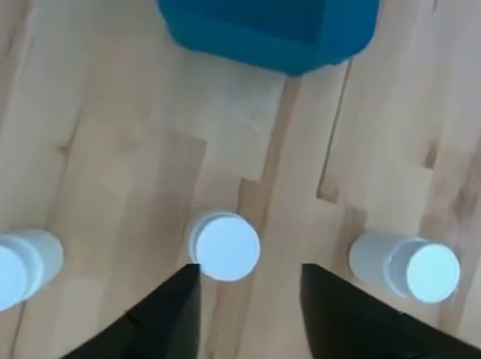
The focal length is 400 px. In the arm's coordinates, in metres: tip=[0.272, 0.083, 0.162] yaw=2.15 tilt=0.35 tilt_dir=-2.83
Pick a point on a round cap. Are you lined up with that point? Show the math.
Round cap: pixel (225, 246)
Spot straight below the gripper: (223, 247)
Gap right in the picture ≈ 0.001 m
Gap up in the picture ≈ 0.001 m
Picture right, in the arm's axes = (cos(yaw), sin(yaw)) = (cos(2.15), sin(2.15)) = (-0.547, 0.837)
Picture up, in the arm's axes = (-sin(yaw), cos(yaw)) = (-0.837, -0.547)
Move = gap right * picture right + gap up * picture up = 0.001 * (-0.547, 0.837) + 0.001 * (-0.837, -0.547) = (-0.001, 0.000) m
Goal = tip + move = (0.272, 0.083) + (-0.001, 0.000) = (0.271, 0.083) m
Length of the move = sqrt((-0.001)^2 + 0.000^2) = 0.001 m
Lined up (within 0.02 m)? 0.001 < 0.02, so yes
